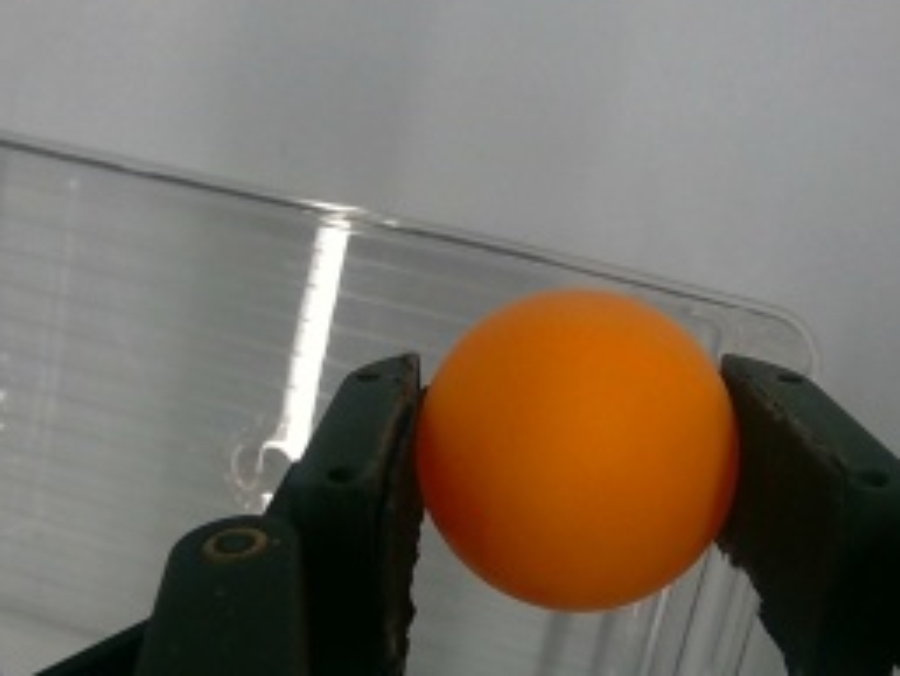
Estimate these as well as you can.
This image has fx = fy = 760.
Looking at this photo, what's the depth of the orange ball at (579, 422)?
78 millimeters
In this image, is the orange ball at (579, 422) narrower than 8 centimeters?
yes
